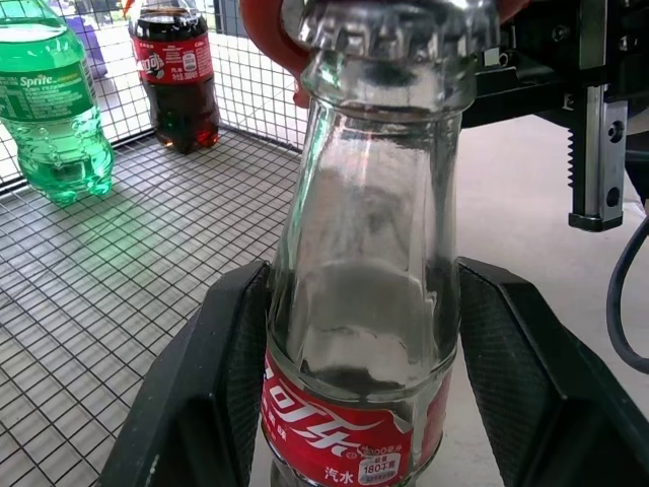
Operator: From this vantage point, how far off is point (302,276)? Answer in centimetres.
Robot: That's 8.5 centimetres.
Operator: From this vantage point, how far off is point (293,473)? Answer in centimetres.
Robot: That's 10.5 centimetres.
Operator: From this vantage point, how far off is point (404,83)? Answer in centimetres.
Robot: That's 6.7 centimetres.
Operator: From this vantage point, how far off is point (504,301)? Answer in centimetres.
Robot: That's 7.6 centimetres.
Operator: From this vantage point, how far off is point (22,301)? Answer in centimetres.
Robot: That's 22.5 centimetres.
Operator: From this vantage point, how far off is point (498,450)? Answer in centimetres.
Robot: That's 8.1 centimetres.
